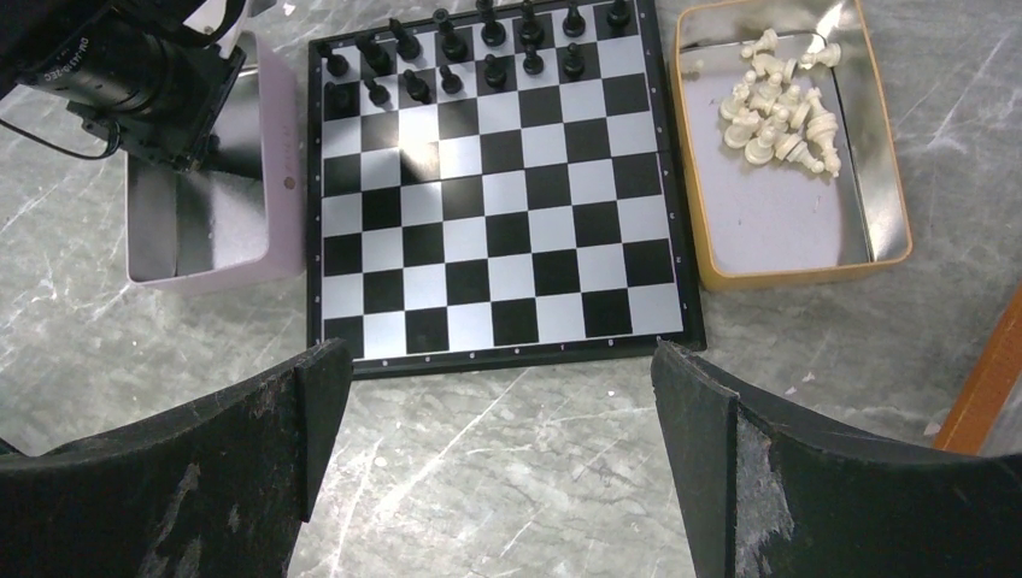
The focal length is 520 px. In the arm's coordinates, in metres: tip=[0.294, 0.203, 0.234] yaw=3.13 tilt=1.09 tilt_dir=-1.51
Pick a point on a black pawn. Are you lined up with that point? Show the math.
Black pawn: pixel (410, 48)
Spot straight below the gripper: (559, 380)
Offset right in the image ≈ -0.111 m
Offset up in the image ≈ 0.255 m
Image right, in the arm's axes = (cos(yaw), sin(yaw)) = (cos(3.13), sin(3.13)) = (-1.000, 0.012)
Image up, in the arm's axes = (-sin(yaw), cos(yaw)) = (-0.012, -1.000)
Move = offset right · image right + offset up · image up = -0.111 · (-1.000, 0.012) + 0.255 · (-0.012, -1.000) = (0.108, -0.256) m
New position = tip + move = (0.294, 0.203) + (0.108, -0.256) = (0.402, -0.053) m
Distance to move = √(0.108² + (-0.256)²) = 0.278 m
Lined up (within 0.02 m)? 0.278 ≥ 0.02, so no
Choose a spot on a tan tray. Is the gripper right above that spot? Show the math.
Tan tray: pixel (793, 225)
Spot straight below the gripper: (559, 380)
Offset right in the image ≈ 0.165 m
Offset up in the image ≈ 0.105 m
Image right, in the arm's axes = (cos(yaw), sin(yaw)) = (cos(3.13), sin(3.13)) = (-1.000, 0.012)
Image up, in the arm's axes = (-sin(yaw), cos(yaw)) = (-0.012, -1.000)
Move = offset right · image right + offset up · image up = 0.165 · (-1.000, 0.012) + 0.105 · (-0.012, -1.000) = (-0.166, -0.103) m
New position = tip + move = (0.294, 0.203) + (-0.166, -0.103) = (0.128, 0.100) m
Distance to move = √((-0.166)² + (-0.103)²) = 0.195 m
Lined up (within 0.02 m)? 0.195 ≥ 0.02, so no
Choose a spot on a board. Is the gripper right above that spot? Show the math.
Board: pixel (501, 258)
Spot straight below the gripper: (559, 380)
Offset right in the image ≈ -0.038 m
Offset up in the image ≈ 0.085 m
Image right, in the arm's axes = (cos(yaw), sin(yaw)) = (cos(3.13), sin(3.13)) = (-1.000, 0.012)
Image up, in the arm's axes = (-sin(yaw), cos(yaw)) = (-0.012, -1.000)
Move = offset right · image right + offset up · image up = -0.038 · (-1.000, 0.012) + 0.085 · (-0.012, -1.000) = (0.037, -0.085) m
New position = tip + move = (0.294, 0.203) + (0.037, -0.085) = (0.331, 0.118) m
Distance to move = √(0.037² + (-0.085)²) = 0.093 m
Lined up (within 0.02 m)? 0.093 ≥ 0.02, so no
